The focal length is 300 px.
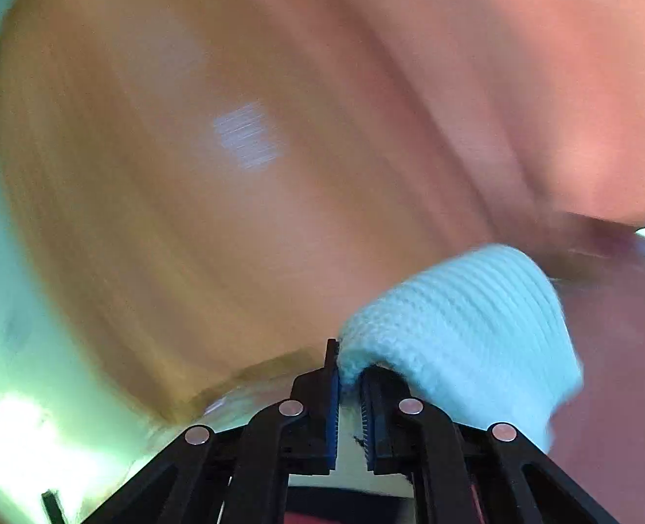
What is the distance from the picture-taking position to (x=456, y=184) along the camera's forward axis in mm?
272

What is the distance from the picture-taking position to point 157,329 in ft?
1.771

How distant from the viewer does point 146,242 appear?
17.41 inches

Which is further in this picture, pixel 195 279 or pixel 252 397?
pixel 252 397

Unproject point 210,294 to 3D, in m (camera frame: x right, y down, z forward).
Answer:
(-0.183, 0.051, 0.469)

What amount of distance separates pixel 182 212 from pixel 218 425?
1.594 ft

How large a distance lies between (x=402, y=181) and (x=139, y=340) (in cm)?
61.2

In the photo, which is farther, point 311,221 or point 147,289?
point 147,289

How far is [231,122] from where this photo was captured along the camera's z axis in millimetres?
302

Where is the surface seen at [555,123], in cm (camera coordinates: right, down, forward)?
(22.9, -14.5, 21.2)

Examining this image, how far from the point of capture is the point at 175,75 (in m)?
0.290

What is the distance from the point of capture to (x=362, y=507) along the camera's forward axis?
0.807 feet

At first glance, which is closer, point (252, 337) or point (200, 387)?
point (252, 337)

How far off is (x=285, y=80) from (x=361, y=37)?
85 mm

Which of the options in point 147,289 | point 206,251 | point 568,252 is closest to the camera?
point 568,252

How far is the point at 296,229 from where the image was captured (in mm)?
341

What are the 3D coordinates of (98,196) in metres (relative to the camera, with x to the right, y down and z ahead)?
(-0.387, -0.116, 0.407)

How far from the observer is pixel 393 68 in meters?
0.232

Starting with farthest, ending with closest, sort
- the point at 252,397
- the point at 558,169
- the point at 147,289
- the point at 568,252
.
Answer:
the point at 252,397 → the point at 147,289 → the point at 568,252 → the point at 558,169

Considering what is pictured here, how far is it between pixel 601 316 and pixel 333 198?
34.2cm

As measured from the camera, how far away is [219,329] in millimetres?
513

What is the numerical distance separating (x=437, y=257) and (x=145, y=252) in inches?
17.79
